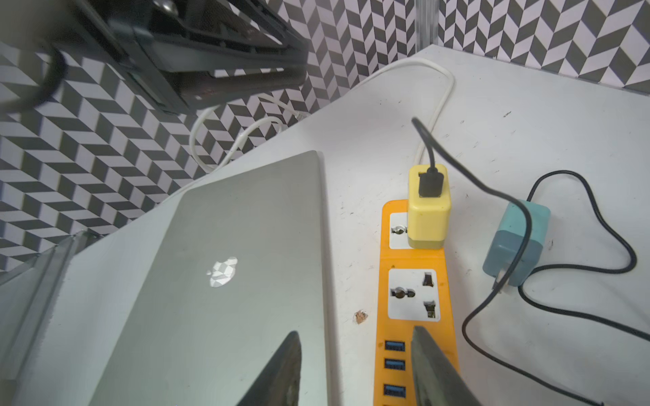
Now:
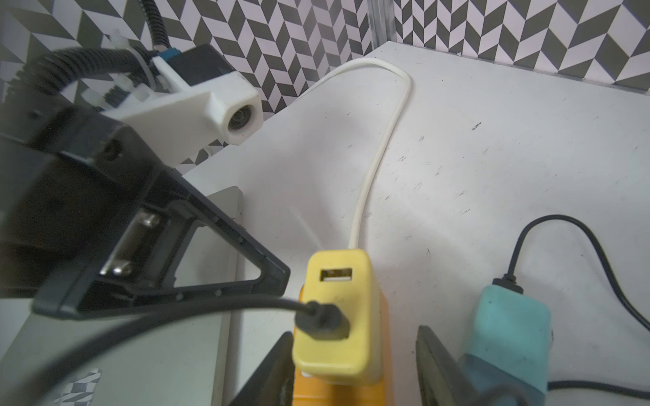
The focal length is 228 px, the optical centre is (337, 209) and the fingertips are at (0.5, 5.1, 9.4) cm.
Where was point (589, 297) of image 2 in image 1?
[579, 222]
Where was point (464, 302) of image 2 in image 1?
[493, 224]
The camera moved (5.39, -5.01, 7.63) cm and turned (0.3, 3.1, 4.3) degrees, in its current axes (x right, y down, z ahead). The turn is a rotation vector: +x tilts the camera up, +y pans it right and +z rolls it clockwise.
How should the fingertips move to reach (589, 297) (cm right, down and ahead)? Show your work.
Same point in image 1: (579, 222)
Lens distortion: small
Without the rotation = (579, 222) rotated by (-0.3, -3.1, -4.3) degrees = (555, 206)
Disparity in y = 206 − 297 = -91 px
Pixels from centre = 206 − 209 = -3 px
Depth = (focal length × move down − pixels from centre × move ahead) ÷ disparity = (228 × (-5.01) − (-3) × 7.63) ÷ (-91) = (-1142.28 − (-22.89)) ÷ (-91) = -1119.39 ÷ (-91) = 12.3 cm
Right of the camera ≈ 13.6 cm
Down from the camera ≈ 4.5 cm
From the fingertips = (right, down, depth) − fingertips = (13.6, 4.5, 12.3) − (0.5, 5.1, 9.4) = (13.1, -0.6, 2.9) cm
If I closed now, would that point be between the fingertips? no
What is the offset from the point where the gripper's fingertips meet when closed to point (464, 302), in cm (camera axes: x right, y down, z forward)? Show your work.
Same point in image 1: (493, 224)
Lens distortion: small
Without the rotation = (493, 224) rotated by (-0.3, -3.1, -4.3) degrees = (476, 214)
Disparity in y = 214 − 302 = -88 px
Pixels from centre = 214 − 209 = 5 px
Depth = (focal length × move down − pixels from centre × move ahead) ÷ disparity = (228 × (-5.01) − 5 × 7.63) ÷ (-88) = (-1142.28 − 38.15) ÷ (-88) = -1180.43 ÷ (-88) = 13.4 cm
Right of the camera ≈ 7.4 cm
Down from the camera ≈ 5.1 cm
From the fingertips = (right, down, depth) − fingertips = (7.4, 5.1, 13.4) − (0.5, 5.1, 9.4) = (6.9, 0.0, 4.0) cm
If I closed now, would that point be between the fingertips? no
